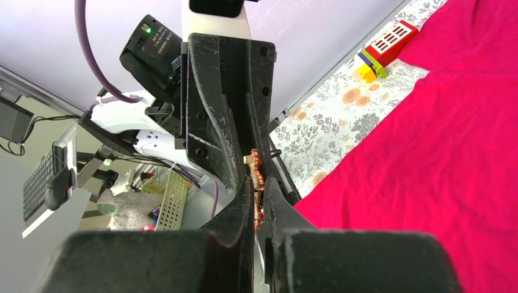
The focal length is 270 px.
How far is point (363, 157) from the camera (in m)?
0.502
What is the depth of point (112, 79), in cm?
68.6
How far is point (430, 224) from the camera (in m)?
0.370
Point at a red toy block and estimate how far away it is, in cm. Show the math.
Pixel: (385, 48)
Edge pixels: (375, 58), (409, 24)
Apparent size = √((409 − 375)² + (58 − 24)²) = 48 px
Actual size ≈ 9.7 cm
Depth = focal length × actual size ÷ apparent size = 270 × 9.7 ÷ 48 = 54.6 cm
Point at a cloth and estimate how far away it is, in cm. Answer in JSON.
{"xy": [425, 178], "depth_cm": 40.5}
